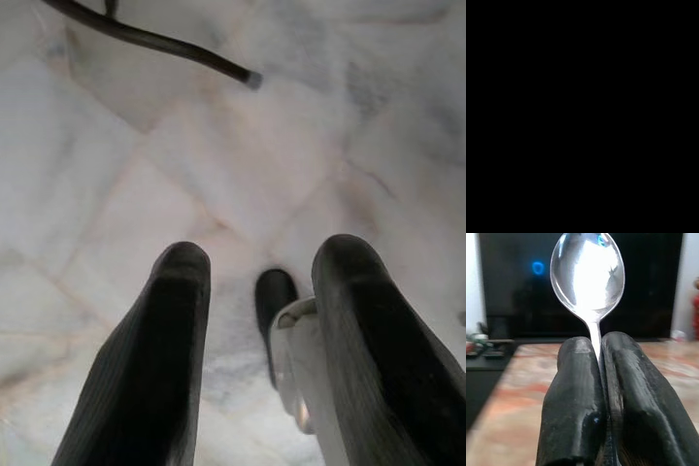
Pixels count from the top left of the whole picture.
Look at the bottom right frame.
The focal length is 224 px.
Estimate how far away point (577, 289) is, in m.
0.119
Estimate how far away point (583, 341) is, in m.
0.089
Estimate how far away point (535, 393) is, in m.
0.495
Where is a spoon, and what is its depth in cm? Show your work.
Position in the image: (588, 268)
Edge pixels: (567, 307), (624, 272)
Apparent size = sqrt((624 - 567)^2 + (307 - 272)^2) = 67 px
Actual size ≈ 3.6 cm
Distance from the camera = focal length * actual size / apparent size = 224 * 3.6 / 67 = 12.0 cm
